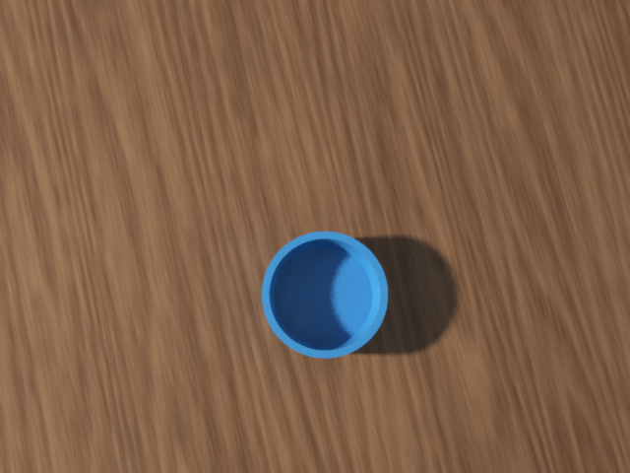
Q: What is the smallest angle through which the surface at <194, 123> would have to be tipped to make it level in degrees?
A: 0
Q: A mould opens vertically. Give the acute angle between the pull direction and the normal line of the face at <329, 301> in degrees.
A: 0
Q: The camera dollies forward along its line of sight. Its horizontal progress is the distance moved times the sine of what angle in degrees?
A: 8
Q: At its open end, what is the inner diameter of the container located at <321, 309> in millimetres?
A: 41
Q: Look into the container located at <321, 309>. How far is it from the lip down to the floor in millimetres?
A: 17
